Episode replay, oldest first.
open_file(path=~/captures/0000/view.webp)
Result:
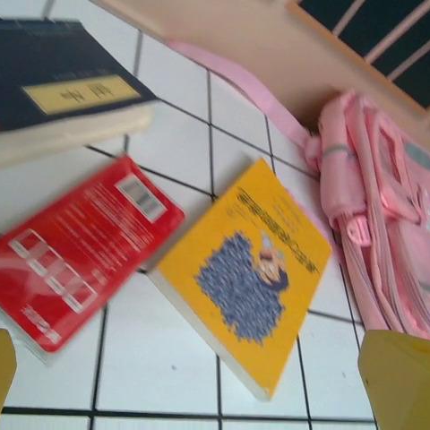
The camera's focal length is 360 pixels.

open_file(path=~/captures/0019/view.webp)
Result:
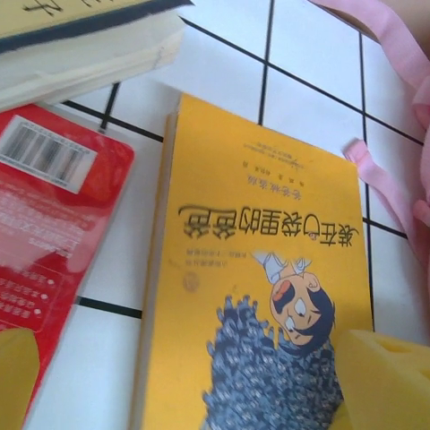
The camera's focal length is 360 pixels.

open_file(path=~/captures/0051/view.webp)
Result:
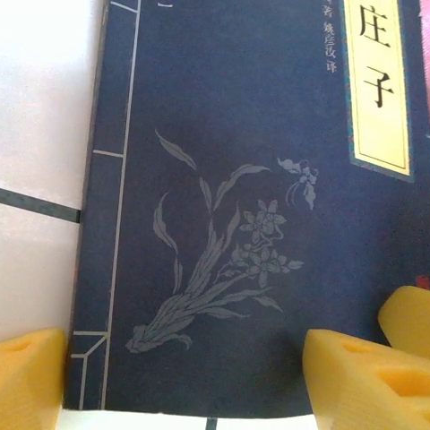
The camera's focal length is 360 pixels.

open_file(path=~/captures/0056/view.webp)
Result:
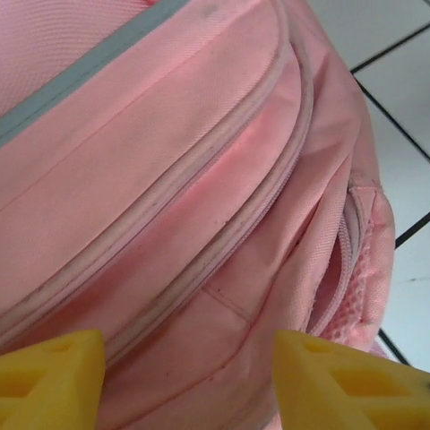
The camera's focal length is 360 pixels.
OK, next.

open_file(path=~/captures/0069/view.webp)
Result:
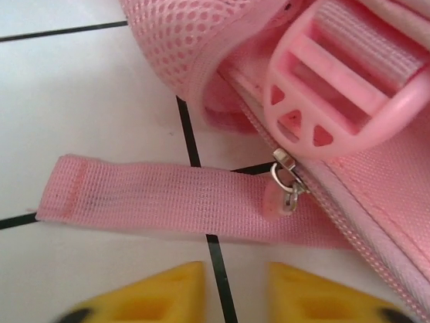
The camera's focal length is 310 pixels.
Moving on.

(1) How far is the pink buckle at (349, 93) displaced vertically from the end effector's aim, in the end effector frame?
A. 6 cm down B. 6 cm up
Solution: B
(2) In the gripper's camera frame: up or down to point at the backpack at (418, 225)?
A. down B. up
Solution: B
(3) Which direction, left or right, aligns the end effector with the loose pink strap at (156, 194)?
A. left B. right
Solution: A
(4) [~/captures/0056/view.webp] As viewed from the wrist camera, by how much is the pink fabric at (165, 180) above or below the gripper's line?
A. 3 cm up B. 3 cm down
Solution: A
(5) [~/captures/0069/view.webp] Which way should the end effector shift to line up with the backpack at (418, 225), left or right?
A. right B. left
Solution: A
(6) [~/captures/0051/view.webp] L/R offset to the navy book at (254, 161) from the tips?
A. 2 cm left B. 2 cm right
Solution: B
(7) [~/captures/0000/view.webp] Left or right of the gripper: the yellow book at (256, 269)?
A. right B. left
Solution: A
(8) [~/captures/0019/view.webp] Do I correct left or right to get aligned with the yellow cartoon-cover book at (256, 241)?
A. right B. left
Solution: A
